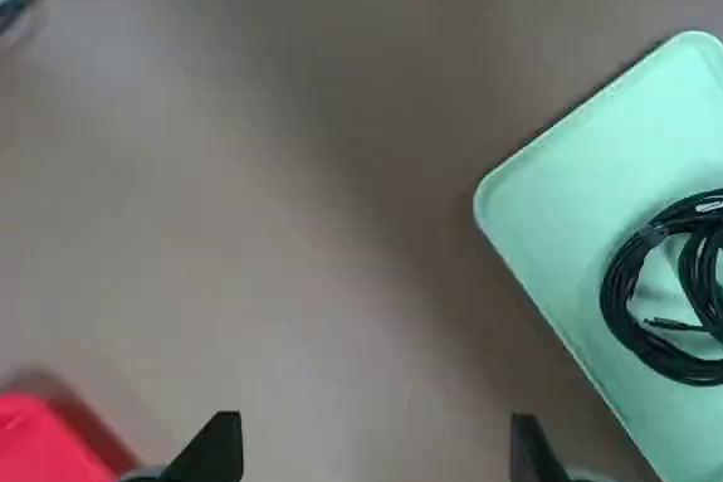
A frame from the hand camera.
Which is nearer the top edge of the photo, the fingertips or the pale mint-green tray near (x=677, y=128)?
the pale mint-green tray near (x=677, y=128)
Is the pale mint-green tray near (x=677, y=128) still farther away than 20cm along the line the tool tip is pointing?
yes
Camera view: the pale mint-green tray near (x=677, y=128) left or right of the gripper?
right
